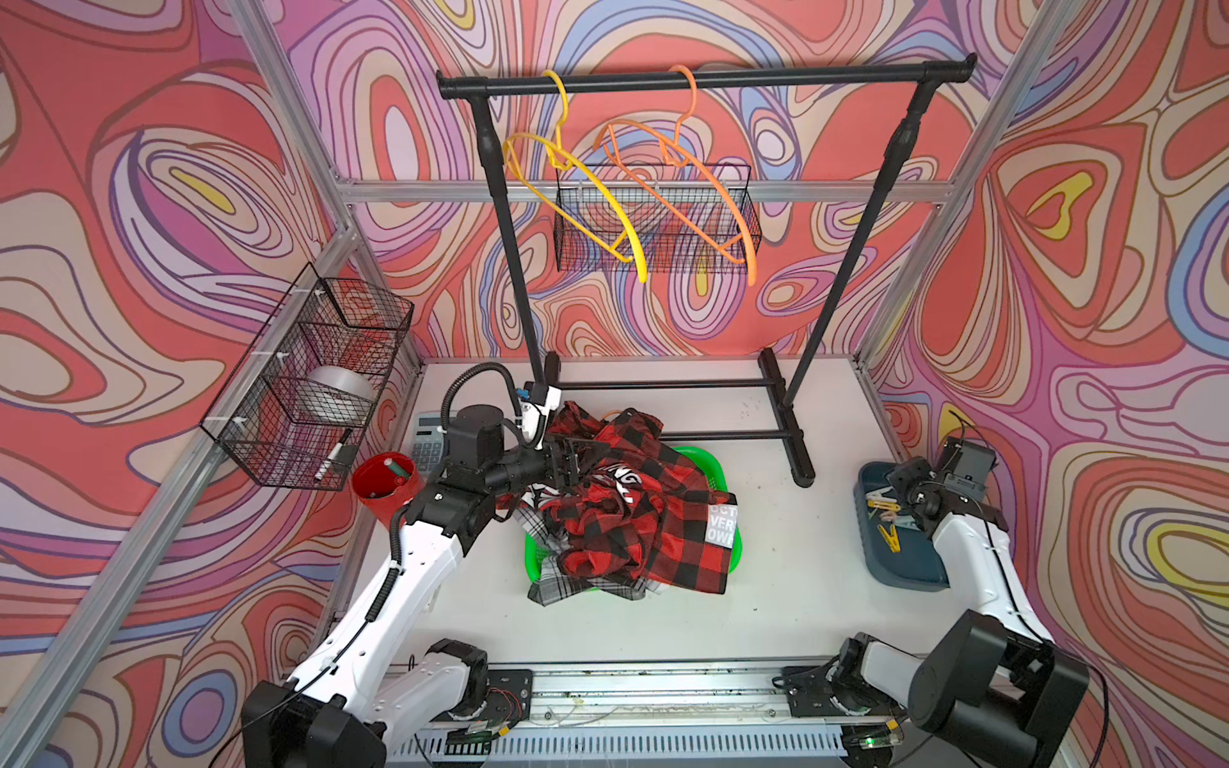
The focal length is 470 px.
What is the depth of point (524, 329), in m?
0.89
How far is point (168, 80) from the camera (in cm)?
57.8
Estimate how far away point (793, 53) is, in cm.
77.3
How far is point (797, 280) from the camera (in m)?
1.10
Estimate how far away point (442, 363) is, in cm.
125.7
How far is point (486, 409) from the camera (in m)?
0.60
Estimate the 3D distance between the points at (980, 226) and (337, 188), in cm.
119.3
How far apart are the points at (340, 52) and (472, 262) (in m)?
0.40
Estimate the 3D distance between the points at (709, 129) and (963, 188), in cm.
49.4
